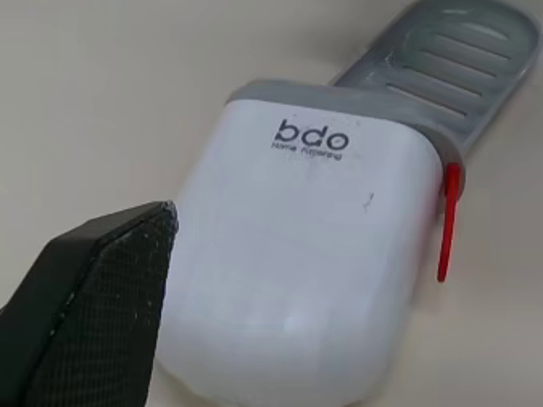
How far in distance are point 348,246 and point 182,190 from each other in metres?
0.052

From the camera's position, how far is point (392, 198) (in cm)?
16.2

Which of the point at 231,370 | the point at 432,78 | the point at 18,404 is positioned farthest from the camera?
the point at 432,78

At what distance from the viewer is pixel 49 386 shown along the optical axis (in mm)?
64

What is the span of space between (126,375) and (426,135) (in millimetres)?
118

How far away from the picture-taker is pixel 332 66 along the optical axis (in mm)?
248

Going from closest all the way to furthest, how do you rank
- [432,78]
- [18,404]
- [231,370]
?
[18,404] < [231,370] < [432,78]

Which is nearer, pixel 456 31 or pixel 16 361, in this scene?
pixel 16 361

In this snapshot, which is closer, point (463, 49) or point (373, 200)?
point (373, 200)

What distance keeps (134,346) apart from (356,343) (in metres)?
0.074

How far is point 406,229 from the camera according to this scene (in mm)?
161

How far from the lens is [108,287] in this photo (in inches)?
3.06

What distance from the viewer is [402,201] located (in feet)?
0.531

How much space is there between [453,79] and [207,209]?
0.114 m

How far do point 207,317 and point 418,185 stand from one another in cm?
6.4

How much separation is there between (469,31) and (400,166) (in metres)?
0.108

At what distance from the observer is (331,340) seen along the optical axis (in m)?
0.146

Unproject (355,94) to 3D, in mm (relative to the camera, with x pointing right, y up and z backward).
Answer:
(25, 33, -186)

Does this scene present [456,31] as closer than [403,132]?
No

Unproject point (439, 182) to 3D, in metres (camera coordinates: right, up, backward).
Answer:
(0.048, 0.006, -0.176)

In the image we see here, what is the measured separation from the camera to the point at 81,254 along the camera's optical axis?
7.5 cm

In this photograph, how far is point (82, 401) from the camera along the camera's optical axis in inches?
2.78

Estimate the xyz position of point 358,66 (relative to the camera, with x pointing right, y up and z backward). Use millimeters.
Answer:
(34, 53, -241)
